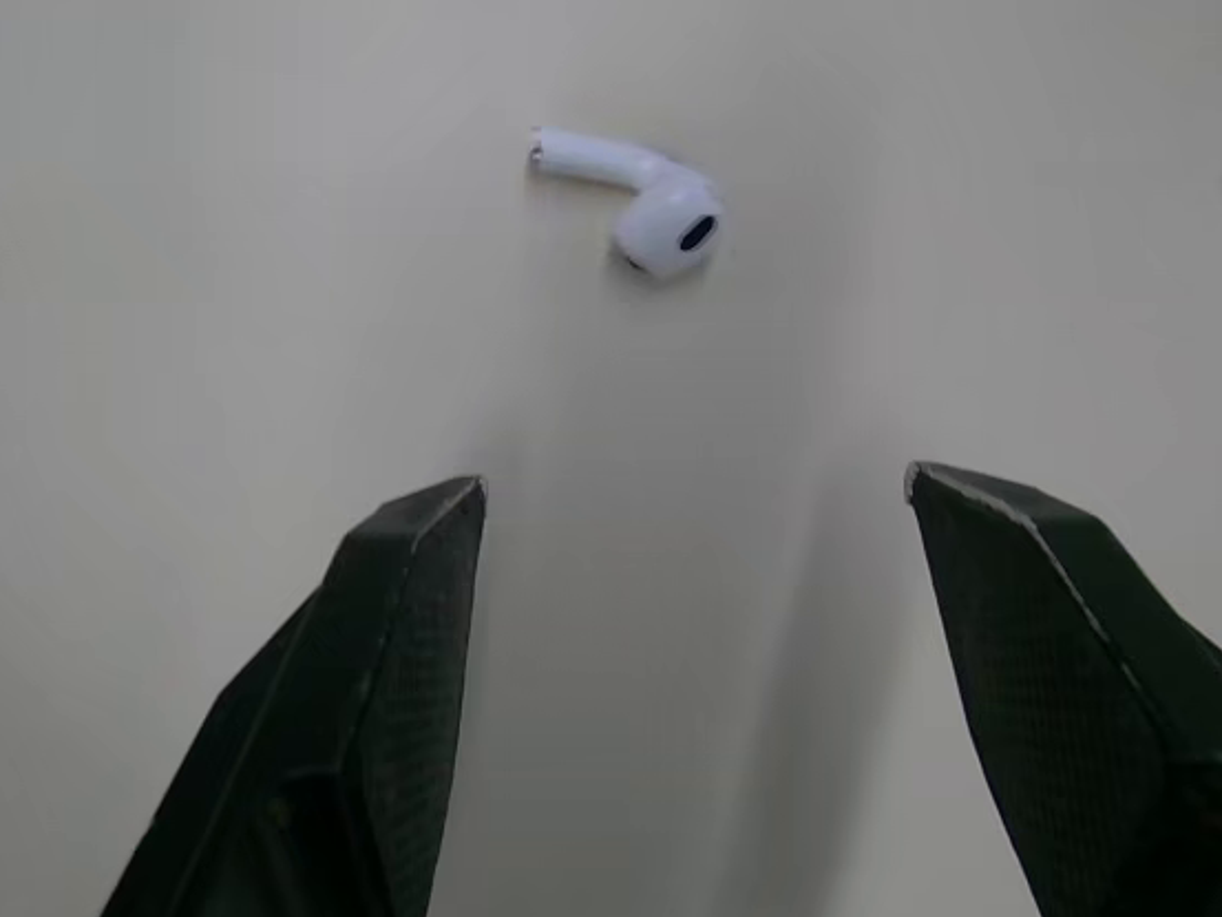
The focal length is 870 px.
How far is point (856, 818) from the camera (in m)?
0.127
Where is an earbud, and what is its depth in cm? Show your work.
Location: (644, 197)
Opposite edges: (577, 133), (705, 258)
Size in pixels = √((705 - 577)² + (258 - 133)²) = 179 px
Actual size ≈ 2.6 cm
Distance from the camera = focal length × actual size / size in pixels = 870 × 2.6 / 179 = 12.6 cm
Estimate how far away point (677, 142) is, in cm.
12.9
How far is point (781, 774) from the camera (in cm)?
12.8
